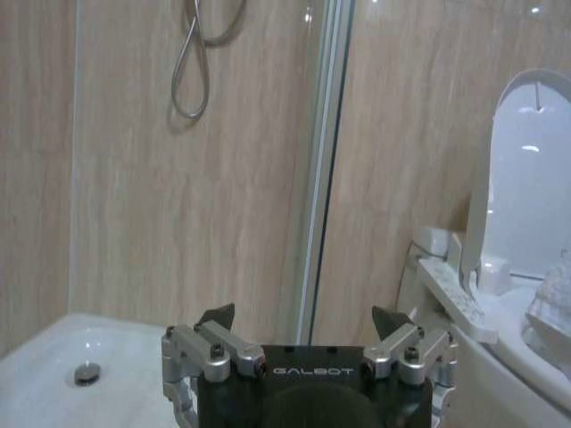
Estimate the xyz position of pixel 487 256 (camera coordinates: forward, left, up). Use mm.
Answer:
(798, -539, -85)

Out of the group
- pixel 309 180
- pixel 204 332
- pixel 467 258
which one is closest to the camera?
pixel 204 332

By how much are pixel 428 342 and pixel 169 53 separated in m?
1.07

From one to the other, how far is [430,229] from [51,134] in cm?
122.3

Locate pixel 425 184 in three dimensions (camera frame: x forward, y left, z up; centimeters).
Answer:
(107.8, -49.5, 8.7)

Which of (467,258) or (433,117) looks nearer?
(467,258)

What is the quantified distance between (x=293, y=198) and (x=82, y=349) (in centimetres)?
76.5

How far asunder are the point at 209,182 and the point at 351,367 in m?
0.95

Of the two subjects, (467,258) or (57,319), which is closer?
(467,258)

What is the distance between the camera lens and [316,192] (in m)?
0.65

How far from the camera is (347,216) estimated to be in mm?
1070

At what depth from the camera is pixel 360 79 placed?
103.6 centimetres

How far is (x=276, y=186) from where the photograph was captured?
1.04m

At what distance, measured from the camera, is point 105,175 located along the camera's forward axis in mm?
992

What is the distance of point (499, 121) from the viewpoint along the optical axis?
2.710 feet

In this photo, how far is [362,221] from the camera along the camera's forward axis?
1.07m

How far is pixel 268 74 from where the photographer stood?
1008mm

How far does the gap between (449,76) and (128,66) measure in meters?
1.13

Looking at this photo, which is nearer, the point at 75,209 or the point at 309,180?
the point at 309,180

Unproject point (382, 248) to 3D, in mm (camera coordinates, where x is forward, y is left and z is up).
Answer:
(1085, -339, -92)

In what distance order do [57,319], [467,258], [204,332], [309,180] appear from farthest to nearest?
1. [57,319]
2. [467,258]
3. [309,180]
4. [204,332]

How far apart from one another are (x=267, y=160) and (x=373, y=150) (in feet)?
1.26

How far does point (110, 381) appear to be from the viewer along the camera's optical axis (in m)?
0.86
